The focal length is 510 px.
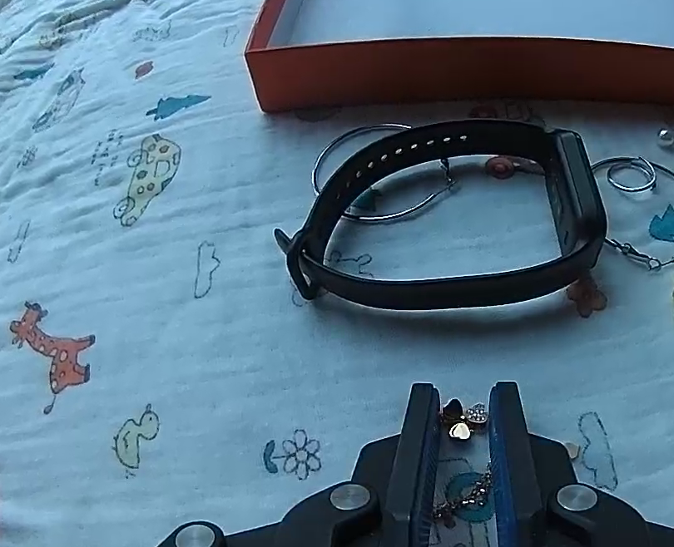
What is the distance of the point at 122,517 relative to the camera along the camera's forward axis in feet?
0.413

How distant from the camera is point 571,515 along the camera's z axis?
6.4 centimetres

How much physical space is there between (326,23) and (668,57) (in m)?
0.169

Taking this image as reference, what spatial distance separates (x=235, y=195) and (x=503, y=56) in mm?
114

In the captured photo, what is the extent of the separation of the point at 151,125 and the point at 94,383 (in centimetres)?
12.5

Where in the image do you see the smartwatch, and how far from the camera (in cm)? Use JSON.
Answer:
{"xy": [440, 219], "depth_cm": 16.4}

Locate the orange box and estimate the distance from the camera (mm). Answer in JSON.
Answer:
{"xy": [548, 77], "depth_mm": 182}

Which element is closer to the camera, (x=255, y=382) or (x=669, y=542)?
(x=669, y=542)

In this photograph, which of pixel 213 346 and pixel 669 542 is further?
pixel 213 346

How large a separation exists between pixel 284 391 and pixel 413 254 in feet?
0.189

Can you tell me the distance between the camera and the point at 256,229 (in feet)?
0.573

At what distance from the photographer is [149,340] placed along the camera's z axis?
15.7 centimetres

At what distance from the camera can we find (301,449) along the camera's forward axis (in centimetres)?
13.0

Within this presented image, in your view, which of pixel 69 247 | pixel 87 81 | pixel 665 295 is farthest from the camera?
pixel 87 81

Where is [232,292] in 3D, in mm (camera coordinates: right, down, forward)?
(-34, 6, 162)

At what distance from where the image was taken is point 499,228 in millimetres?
158

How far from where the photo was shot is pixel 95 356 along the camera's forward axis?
15.8 cm

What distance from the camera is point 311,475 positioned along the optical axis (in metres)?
0.125

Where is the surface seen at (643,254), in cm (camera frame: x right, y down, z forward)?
(9.7, -0.6, 14.2)

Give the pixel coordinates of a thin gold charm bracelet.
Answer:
(459,426)
